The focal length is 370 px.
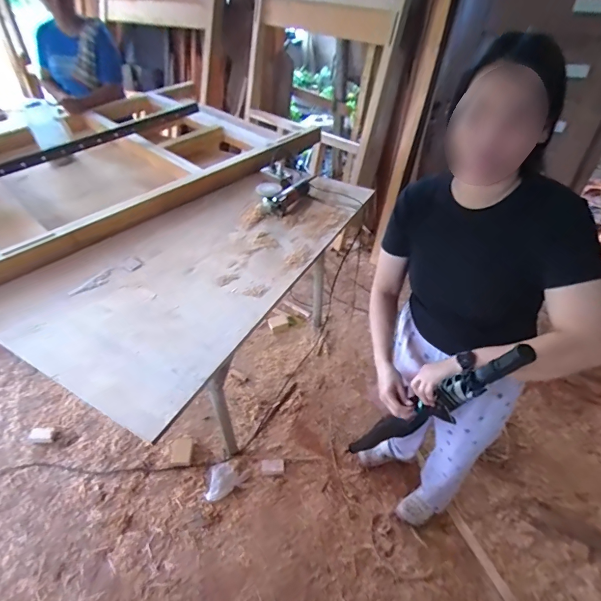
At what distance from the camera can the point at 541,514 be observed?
1446 mm

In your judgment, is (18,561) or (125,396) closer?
(125,396)

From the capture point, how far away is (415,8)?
6.120 feet

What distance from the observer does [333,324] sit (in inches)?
83.31

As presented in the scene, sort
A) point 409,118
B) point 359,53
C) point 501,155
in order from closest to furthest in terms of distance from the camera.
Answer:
1. point 501,155
2. point 409,118
3. point 359,53

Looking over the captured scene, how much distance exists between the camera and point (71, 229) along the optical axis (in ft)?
3.872

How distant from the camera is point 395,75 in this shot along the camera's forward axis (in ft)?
6.638

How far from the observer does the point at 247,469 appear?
60.07 inches

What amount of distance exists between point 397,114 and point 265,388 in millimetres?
1758

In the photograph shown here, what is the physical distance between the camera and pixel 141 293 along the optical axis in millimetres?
1075

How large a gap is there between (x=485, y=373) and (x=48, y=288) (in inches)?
45.00

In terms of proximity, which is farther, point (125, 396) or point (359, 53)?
point (359, 53)

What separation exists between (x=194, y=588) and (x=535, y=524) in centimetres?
127.7

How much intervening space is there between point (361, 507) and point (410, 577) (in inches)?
10.31

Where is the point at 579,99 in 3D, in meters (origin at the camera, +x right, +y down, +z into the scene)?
(1.358, -0.978, 1.815)

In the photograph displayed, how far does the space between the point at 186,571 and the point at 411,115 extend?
2.288 meters

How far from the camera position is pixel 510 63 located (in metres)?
0.574

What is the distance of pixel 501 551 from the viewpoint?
1.364 metres

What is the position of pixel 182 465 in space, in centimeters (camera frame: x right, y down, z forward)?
(-49.1, 68.5, 155.1)

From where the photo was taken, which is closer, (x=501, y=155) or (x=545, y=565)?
(x=501, y=155)

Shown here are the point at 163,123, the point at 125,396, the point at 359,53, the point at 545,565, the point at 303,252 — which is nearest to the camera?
the point at 125,396

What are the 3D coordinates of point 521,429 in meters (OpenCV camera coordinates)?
(0.979, 0.571, 1.651)

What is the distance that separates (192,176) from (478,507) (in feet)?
5.600
